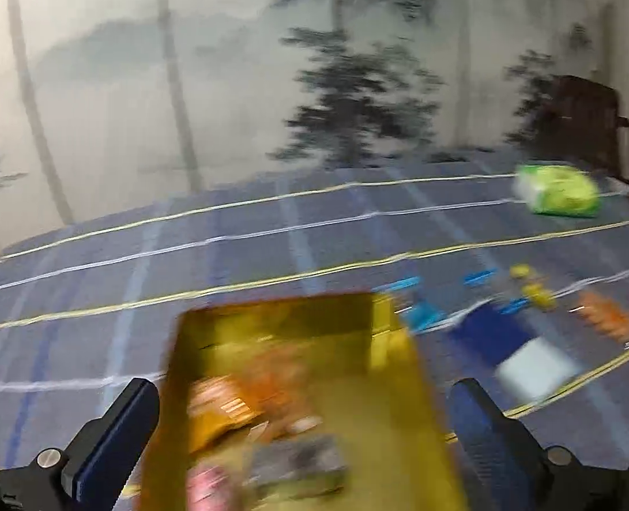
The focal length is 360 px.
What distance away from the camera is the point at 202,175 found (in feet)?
3.524

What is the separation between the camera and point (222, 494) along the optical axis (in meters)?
0.162

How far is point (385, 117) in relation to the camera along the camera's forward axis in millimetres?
1091

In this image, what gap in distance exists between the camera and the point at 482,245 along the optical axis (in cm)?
41.1

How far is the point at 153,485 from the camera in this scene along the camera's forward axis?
0.528 ft

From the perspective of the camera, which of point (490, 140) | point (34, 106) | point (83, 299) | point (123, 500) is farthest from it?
point (490, 140)

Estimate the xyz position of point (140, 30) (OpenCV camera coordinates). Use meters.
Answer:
(-0.489, -0.658, 0.779)

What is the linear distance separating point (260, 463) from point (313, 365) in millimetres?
111

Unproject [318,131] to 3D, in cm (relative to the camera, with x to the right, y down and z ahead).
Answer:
(1.4, -38.9, 106.4)

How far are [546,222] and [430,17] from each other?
877 millimetres

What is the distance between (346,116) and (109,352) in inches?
38.30

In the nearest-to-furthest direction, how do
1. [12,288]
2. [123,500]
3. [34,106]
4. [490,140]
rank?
[123,500] → [12,288] → [34,106] → [490,140]

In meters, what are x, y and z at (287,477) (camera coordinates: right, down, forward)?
(-0.014, 0.123, 0.170)

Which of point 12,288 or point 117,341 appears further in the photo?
point 12,288

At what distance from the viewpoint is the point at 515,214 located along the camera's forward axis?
0.478 metres

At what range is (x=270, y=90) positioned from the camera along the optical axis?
969mm

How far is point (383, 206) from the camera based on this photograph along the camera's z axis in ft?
1.672

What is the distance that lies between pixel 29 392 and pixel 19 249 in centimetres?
41.4

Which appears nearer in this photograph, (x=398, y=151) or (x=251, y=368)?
(x=251, y=368)

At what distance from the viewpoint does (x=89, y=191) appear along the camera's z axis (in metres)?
0.998

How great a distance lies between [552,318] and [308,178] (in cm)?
45.2

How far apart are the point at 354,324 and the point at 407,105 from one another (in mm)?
1015

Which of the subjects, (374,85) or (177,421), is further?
(374,85)
